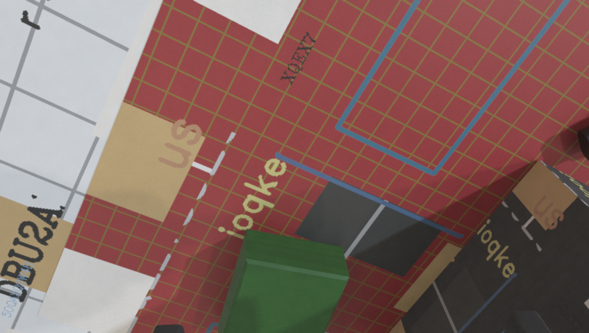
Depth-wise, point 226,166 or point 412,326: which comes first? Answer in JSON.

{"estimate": "point 226,166"}

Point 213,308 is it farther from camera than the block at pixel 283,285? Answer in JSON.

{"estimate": true}

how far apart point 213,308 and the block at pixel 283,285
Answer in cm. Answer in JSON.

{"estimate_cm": 4.5}

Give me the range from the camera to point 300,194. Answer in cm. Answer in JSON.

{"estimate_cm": 17.8}

